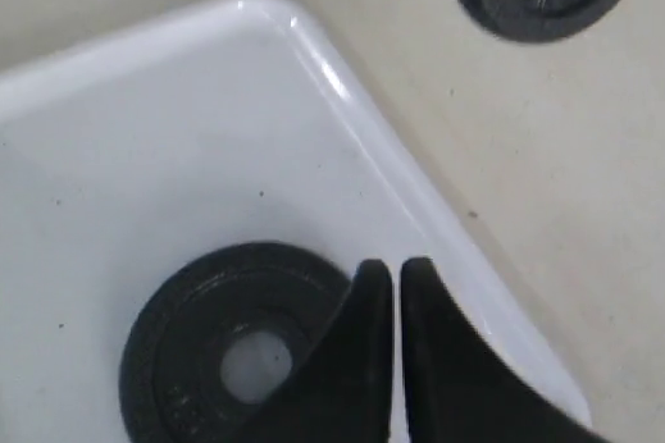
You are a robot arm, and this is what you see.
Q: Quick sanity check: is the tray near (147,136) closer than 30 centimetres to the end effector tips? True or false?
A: True
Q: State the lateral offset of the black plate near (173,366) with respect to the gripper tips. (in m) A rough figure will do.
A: Left by 0.08 metres
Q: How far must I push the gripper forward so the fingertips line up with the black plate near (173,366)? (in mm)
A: Approximately 80 millimetres
